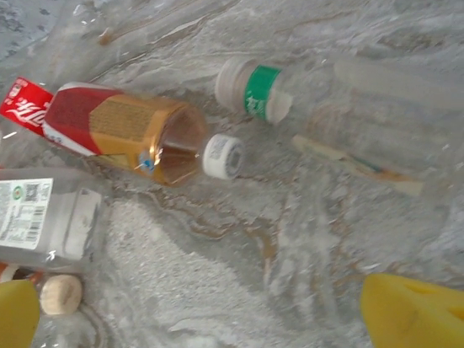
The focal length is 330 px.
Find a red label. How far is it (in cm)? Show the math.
Location: (27, 102)
Edges: (19, 124), (39, 86)
Size in the image = √((39 − 19)² + (124 − 86)²) = 43 px
Real size ≈ 4.4 cm
Depth = focal length × real size ÷ size in the image = 330 × 4.4 ÷ 43 = 33.8 cm
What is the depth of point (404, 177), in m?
0.203
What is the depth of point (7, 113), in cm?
33.8
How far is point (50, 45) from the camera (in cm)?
47.0
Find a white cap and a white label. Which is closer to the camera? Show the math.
White cap: at (223, 155), depth ≈ 21.8 cm
White label: at (19, 203), depth ≈ 29.2 cm
Compare the depths: 21.8 < 29.2
Answer: white cap
